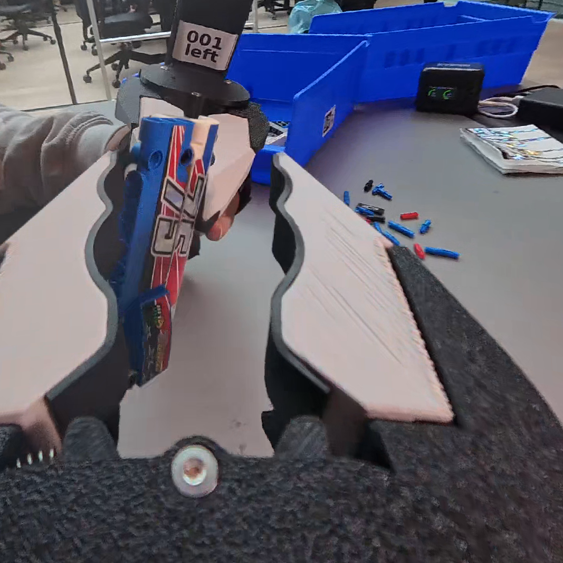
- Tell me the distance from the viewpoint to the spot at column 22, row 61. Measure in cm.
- Roughly 377.8 cm.
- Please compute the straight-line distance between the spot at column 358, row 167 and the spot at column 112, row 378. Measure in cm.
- Roughly 44.9 cm.
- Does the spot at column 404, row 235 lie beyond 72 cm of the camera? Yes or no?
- No.
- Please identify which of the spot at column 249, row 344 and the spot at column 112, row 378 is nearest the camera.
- The spot at column 112, row 378.
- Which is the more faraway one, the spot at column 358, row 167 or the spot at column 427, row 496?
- The spot at column 358, row 167.
